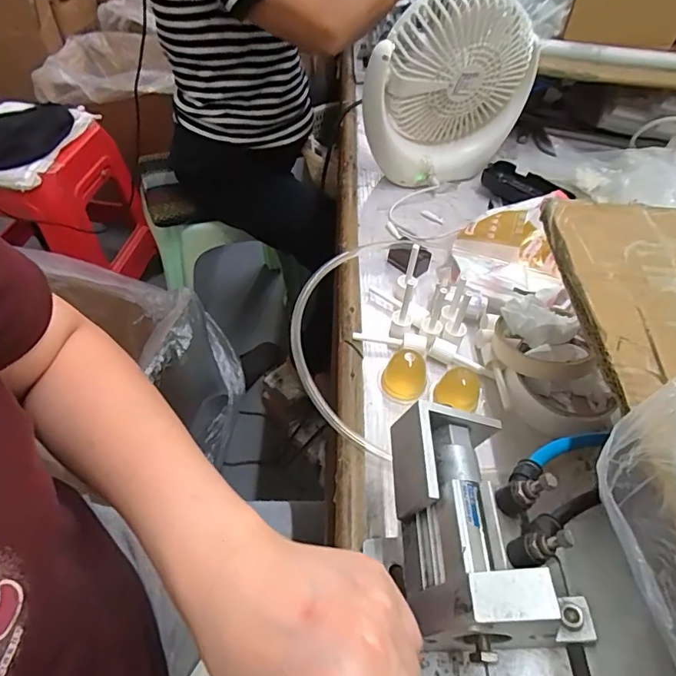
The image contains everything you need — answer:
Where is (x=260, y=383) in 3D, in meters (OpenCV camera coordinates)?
(-0.189, 0.110, 1.209)

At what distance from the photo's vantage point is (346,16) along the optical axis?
902 millimetres

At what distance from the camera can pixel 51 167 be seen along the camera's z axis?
1037 mm

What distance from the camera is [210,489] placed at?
24.6 centimetres

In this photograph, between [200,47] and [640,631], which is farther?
[200,47]

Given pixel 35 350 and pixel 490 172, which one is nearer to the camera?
pixel 35 350

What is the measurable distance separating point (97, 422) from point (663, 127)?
0.78 m

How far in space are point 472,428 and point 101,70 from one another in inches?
66.77

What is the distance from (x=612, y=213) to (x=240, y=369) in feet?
2.34

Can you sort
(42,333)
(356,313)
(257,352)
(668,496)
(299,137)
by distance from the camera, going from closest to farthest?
(668,496)
(42,333)
(356,313)
(299,137)
(257,352)

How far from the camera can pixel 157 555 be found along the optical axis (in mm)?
226

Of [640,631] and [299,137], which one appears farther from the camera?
[299,137]

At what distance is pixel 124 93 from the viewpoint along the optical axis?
1.25m

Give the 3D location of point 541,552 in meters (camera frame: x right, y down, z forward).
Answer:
(0.094, 0.099, 0.230)

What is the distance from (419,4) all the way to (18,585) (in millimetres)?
553

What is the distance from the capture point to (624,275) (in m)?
0.31

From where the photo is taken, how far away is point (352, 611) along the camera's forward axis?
7.70 inches

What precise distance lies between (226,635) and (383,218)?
1.519 feet

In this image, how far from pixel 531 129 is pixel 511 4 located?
0.29m

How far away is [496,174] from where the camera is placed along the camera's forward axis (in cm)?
61.6

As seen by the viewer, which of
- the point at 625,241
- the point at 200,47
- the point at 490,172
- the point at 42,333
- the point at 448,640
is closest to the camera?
the point at 448,640

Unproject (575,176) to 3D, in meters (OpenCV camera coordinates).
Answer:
(0.302, -0.206, 0.617)

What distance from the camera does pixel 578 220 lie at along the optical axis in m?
0.34
